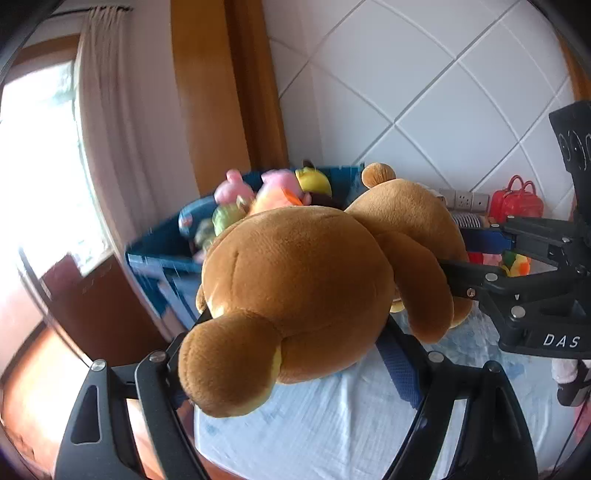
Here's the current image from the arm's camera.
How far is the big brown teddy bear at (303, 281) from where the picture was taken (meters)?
Approximately 0.084 m.
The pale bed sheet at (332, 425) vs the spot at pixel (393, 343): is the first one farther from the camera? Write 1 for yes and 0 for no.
1
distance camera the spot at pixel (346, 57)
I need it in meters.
0.610 m or so.
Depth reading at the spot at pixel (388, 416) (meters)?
Around 0.308 m.
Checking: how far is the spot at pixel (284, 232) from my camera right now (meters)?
Roughly 0.097 m.
